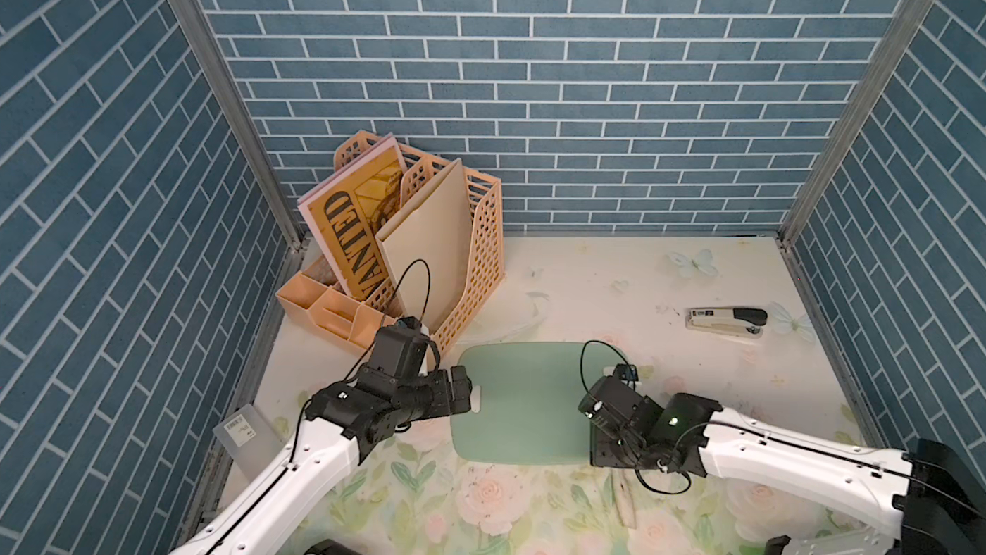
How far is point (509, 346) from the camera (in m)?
1.044
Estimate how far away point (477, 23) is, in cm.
89.0
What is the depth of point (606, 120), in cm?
103.8
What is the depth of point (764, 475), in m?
0.521
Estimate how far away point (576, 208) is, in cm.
121.0
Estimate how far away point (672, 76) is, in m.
0.965
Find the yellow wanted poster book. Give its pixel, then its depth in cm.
(345, 210), 92.4 cm
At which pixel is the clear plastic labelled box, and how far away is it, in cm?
(238, 436), 88.6 cm
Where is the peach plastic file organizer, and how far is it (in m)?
(361, 142), 1.048 m
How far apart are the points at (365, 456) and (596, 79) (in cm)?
76.2
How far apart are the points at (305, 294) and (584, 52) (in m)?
0.722
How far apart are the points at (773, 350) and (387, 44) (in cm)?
94.1
